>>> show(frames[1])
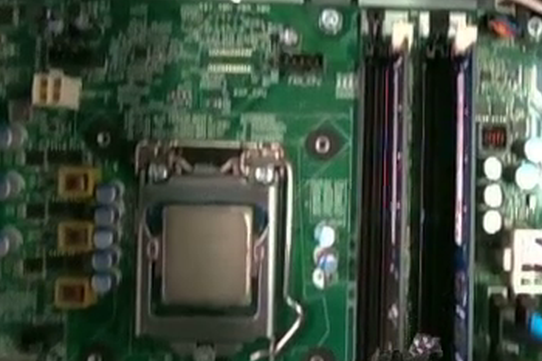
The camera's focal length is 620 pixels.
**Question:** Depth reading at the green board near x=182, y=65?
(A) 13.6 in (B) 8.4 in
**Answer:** B

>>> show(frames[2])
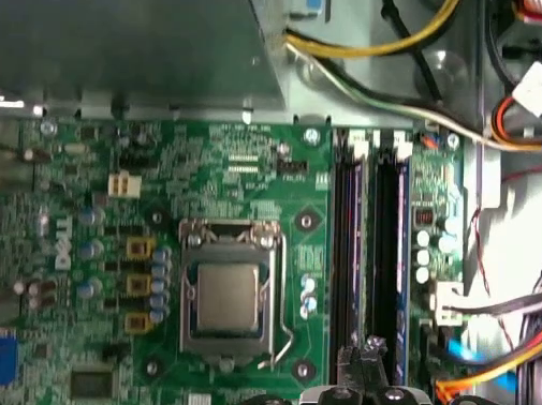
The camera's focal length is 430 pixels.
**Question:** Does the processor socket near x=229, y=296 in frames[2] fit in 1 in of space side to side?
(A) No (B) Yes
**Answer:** A

